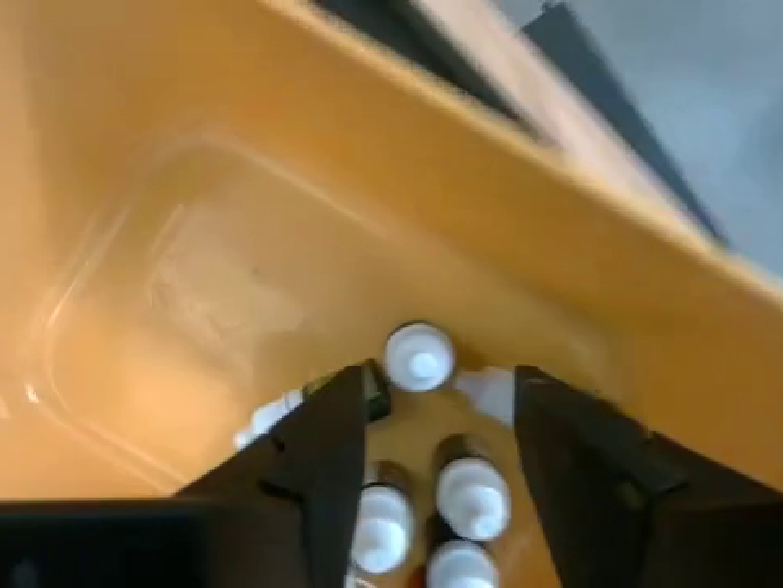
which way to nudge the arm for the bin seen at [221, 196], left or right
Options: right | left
left
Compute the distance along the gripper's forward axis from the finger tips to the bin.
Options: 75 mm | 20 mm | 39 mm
75 mm
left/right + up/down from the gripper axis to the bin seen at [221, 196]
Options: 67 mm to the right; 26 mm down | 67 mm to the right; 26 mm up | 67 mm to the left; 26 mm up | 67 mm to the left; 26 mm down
67 mm to the left; 26 mm up
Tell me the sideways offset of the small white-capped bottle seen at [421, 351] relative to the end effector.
4 mm to the left.
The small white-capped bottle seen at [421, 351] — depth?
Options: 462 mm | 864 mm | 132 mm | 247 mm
132 mm
